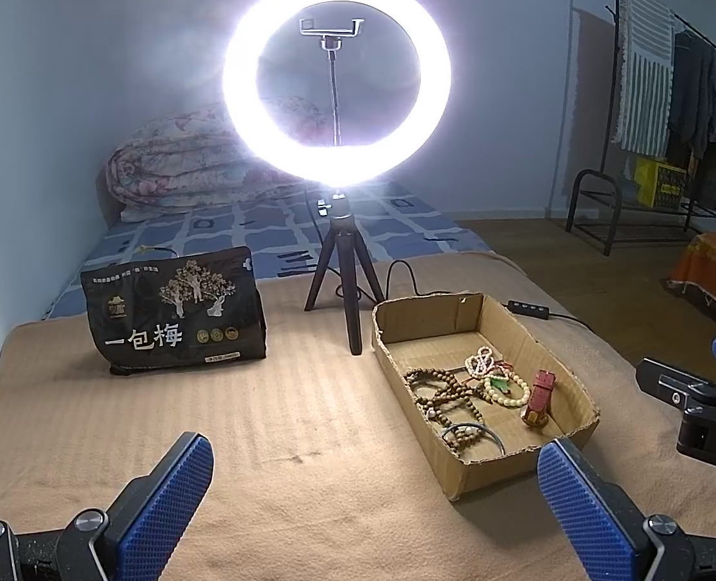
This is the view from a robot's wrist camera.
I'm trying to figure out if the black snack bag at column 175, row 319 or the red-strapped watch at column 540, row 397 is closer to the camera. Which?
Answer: The red-strapped watch.
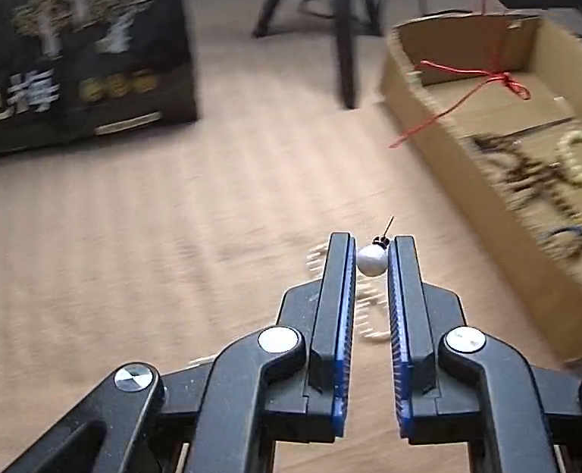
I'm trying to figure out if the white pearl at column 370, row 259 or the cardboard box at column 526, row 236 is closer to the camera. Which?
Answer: The white pearl.
